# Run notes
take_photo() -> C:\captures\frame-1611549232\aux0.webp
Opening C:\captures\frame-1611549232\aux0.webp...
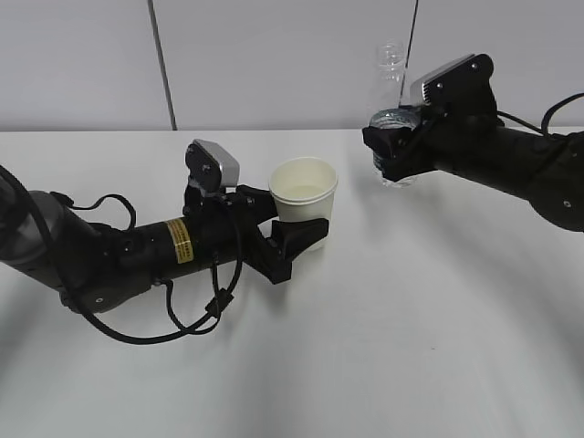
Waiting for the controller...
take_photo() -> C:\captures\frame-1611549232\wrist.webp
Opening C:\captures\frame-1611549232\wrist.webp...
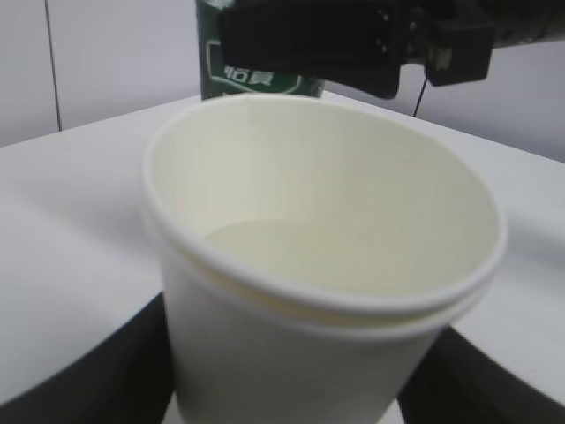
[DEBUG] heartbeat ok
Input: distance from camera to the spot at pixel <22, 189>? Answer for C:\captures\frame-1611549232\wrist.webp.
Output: approximately 0.311 meters
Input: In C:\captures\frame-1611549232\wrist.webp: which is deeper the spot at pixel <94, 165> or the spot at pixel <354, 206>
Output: the spot at pixel <94, 165>
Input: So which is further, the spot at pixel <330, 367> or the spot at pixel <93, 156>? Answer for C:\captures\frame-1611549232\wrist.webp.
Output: the spot at pixel <93, 156>
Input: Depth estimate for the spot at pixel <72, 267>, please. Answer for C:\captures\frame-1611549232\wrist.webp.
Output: approximately 0.246 meters
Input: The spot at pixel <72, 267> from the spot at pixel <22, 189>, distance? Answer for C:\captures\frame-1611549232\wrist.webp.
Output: approximately 0.103 meters
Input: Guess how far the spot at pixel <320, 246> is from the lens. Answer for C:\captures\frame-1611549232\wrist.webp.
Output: approximately 0.132 meters
